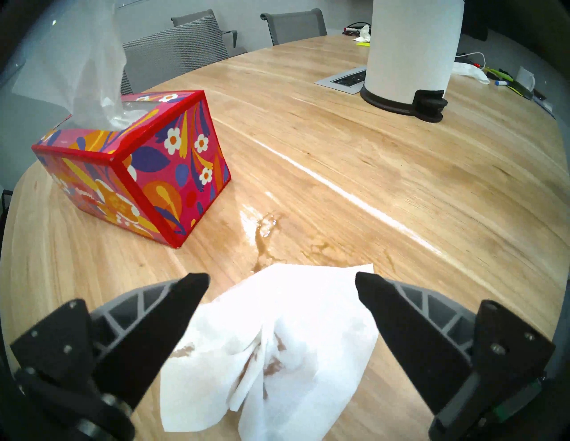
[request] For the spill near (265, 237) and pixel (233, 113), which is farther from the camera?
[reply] Pixel (233, 113)
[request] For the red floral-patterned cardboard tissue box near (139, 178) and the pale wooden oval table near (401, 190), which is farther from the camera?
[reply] The pale wooden oval table
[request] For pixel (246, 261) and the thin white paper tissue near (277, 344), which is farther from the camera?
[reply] Pixel (246, 261)
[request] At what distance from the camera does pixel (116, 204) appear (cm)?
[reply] About 19.2 cm
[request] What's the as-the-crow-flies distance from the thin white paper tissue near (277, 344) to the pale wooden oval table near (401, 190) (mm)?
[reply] About 224 mm
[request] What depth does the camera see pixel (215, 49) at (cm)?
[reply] About 76.7 cm
